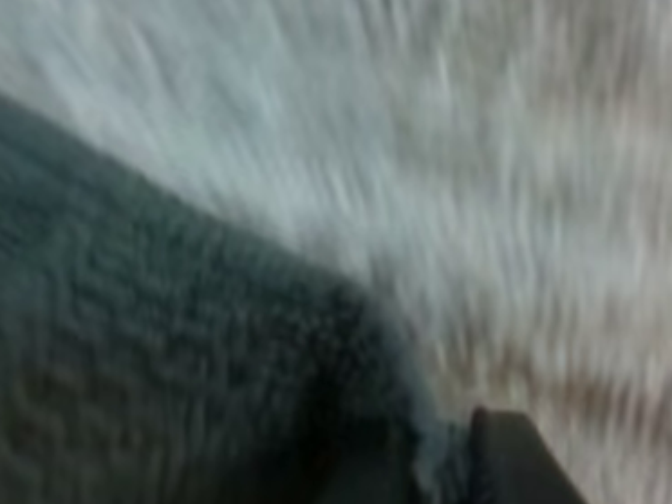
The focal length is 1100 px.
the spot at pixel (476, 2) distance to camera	5.1 in.
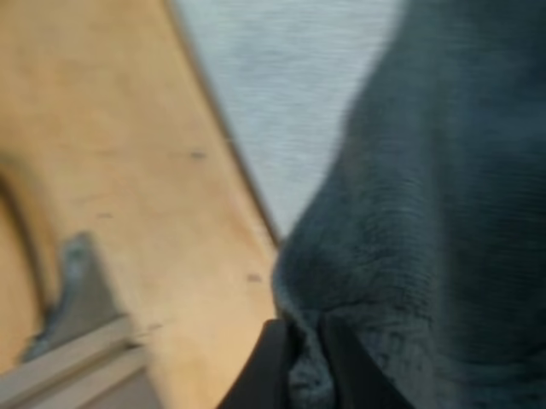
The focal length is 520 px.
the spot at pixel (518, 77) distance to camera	5.8 in.
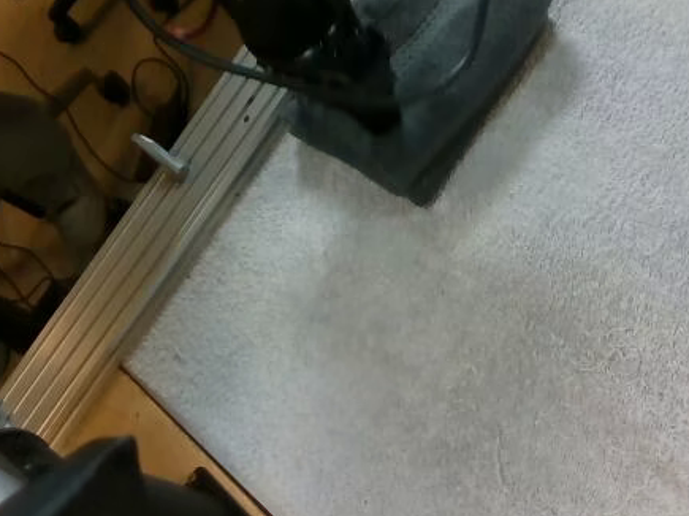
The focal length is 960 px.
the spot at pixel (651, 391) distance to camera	18.4 in.
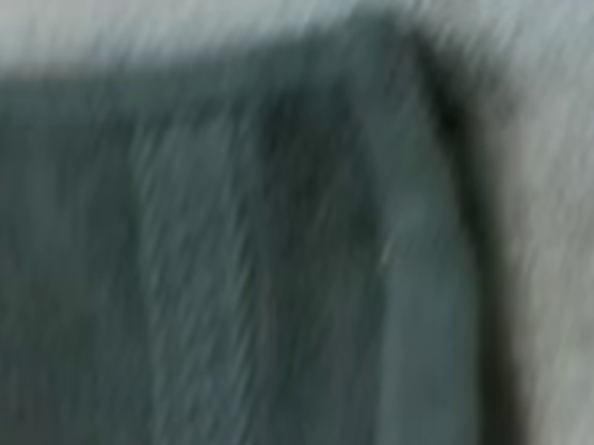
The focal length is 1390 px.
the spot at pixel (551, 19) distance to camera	8.8 in.
